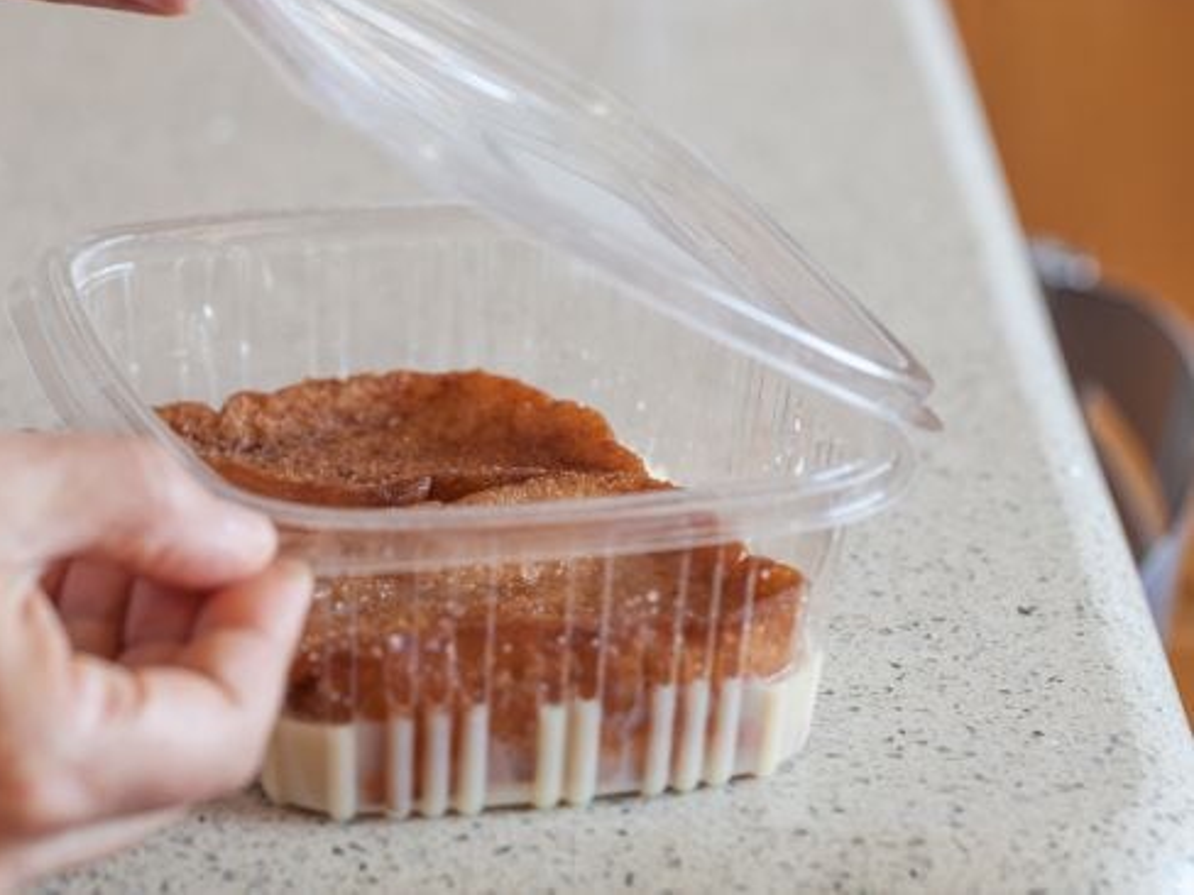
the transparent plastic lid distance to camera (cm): 51.1
